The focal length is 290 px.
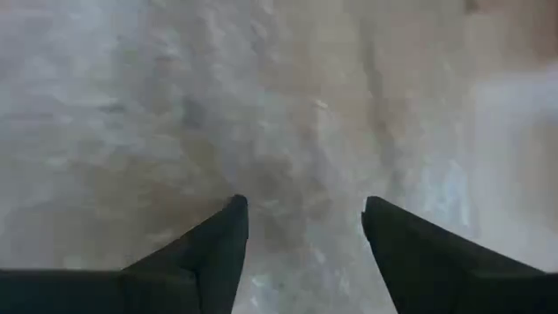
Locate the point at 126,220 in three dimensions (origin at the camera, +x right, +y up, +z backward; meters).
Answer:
(-0.052, -0.022, -0.097)

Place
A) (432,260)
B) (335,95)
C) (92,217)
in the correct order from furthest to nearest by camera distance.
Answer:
(335,95) > (92,217) > (432,260)

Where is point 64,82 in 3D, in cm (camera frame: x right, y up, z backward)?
(-6.7, 2.3, -8.9)

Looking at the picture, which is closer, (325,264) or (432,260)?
(432,260)

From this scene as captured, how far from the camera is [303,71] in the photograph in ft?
0.38

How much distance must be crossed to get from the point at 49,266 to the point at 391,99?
14.6 cm

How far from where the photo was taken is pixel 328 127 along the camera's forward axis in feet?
0.40

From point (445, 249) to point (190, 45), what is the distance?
9.9 centimetres

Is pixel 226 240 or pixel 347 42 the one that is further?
pixel 347 42

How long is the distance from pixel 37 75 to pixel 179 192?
0.06 m

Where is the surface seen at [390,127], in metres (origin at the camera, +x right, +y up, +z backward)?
(0.052, 0.014, -0.133)

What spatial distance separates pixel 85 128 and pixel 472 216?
0.609 feet

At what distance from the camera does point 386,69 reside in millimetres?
131

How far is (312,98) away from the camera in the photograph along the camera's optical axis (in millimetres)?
119

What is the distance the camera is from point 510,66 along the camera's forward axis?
162 mm

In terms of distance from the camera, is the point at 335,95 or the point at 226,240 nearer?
the point at 226,240

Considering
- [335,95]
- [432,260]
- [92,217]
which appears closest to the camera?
[432,260]

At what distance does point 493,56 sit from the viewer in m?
0.16

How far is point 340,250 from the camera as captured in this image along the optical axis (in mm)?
126

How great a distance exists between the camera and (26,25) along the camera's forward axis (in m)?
0.09

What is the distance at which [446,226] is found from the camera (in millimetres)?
149

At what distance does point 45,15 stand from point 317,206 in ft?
0.38

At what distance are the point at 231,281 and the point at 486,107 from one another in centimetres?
16.2
